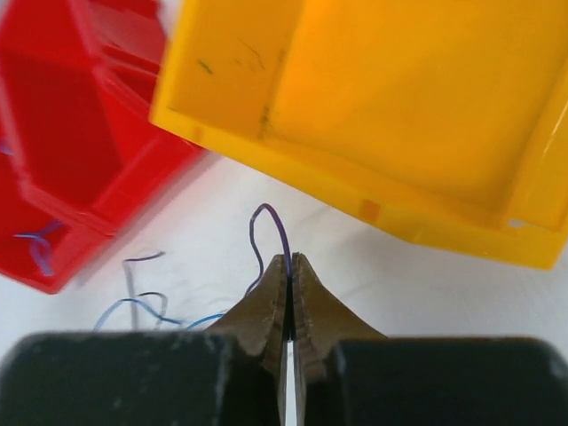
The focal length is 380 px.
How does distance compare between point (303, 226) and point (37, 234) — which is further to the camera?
point (37, 234)

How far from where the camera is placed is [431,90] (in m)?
0.188

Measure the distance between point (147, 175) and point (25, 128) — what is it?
10.9cm

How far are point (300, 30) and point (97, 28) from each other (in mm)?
121

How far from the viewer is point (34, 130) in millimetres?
293

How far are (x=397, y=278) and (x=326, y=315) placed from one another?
0.126 m

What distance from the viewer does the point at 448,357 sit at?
0.031 metres

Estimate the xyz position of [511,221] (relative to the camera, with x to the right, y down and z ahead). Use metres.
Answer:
(0.079, 0.003, 0.131)

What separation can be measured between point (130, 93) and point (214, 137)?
0.088 m

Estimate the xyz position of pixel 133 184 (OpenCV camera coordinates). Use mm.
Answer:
(-106, -21, 270)

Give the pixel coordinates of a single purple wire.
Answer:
[281, 228]

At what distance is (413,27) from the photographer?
0.192 m

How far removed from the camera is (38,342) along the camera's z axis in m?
0.033

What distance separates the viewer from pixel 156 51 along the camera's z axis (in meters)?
0.268

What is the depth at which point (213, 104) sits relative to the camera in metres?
0.205

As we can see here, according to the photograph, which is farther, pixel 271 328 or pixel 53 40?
pixel 53 40

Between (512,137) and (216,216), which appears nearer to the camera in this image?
(512,137)

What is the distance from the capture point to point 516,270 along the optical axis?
16.9cm
